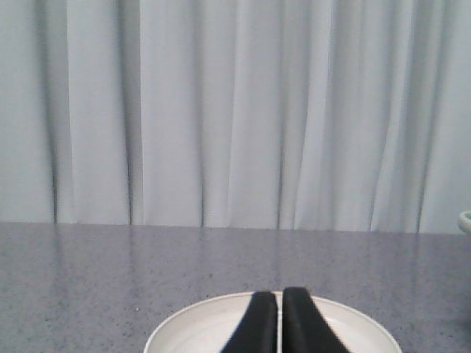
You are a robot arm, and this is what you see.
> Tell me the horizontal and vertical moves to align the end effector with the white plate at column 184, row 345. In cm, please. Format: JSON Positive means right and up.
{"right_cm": -7.4, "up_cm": -17.9}
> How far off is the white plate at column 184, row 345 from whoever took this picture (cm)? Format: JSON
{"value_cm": 38.7}
